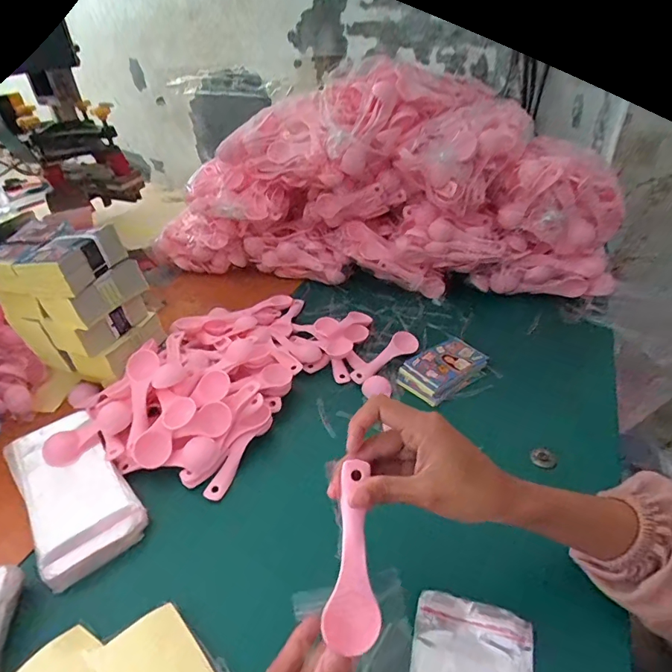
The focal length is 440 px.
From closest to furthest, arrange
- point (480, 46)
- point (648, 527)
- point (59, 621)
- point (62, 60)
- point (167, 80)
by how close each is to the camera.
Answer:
point (648, 527) < point (59, 621) < point (62, 60) < point (480, 46) < point (167, 80)

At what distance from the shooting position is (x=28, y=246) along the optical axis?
0.484m

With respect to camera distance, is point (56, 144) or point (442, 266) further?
point (56, 144)

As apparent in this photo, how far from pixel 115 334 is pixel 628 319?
2.239 feet

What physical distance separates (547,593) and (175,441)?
378 mm

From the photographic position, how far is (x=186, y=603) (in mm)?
407

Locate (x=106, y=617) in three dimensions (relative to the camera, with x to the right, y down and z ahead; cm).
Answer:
(-19.9, 24.4, 37.9)

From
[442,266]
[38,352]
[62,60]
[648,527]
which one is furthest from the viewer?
[62,60]

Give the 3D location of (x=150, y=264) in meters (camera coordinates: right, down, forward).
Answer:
(-0.335, -0.130, 0.793)

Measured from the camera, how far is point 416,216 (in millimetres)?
662

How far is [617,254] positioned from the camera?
1.013 meters

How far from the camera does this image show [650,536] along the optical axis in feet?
0.983

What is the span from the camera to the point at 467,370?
0.533 meters

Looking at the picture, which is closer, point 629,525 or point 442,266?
point 629,525

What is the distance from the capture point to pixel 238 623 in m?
0.411

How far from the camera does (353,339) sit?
59.9cm

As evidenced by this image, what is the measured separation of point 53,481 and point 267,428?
22.1 cm

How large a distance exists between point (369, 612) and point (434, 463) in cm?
9.9

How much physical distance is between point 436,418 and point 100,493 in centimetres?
34.3

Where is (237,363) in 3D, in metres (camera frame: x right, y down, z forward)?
(-0.119, 0.033, 0.528)

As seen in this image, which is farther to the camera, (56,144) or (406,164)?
(56,144)

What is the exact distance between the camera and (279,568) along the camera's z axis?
0.447m

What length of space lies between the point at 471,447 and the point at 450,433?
18 millimetres
